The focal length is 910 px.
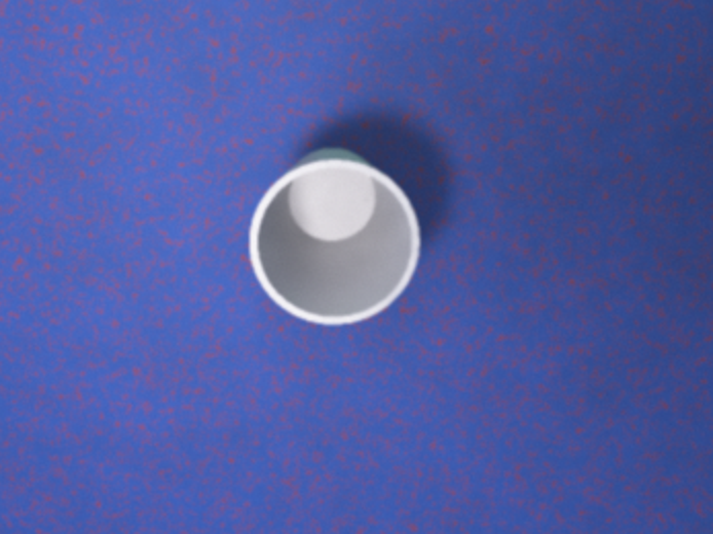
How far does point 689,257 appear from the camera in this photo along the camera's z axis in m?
0.54

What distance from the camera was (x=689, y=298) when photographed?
547 millimetres

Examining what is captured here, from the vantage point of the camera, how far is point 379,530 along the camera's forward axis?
0.58 metres

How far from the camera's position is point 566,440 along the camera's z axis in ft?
1.87

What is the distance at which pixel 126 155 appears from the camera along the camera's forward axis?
0.51 meters

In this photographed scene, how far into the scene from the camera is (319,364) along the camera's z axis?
1.805ft

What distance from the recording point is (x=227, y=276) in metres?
0.53

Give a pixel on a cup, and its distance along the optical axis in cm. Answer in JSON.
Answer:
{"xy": [333, 239], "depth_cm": 52.4}
